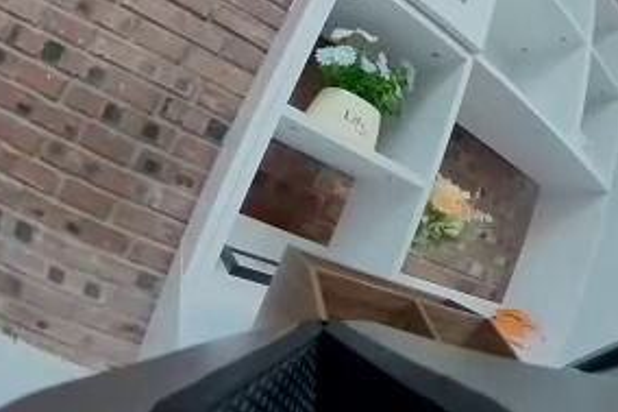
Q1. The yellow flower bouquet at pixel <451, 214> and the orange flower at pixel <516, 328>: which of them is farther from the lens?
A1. orange flower

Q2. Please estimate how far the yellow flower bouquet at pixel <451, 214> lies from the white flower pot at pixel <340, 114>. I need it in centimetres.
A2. 27.5

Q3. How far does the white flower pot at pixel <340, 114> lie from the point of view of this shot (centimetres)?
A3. 49.2

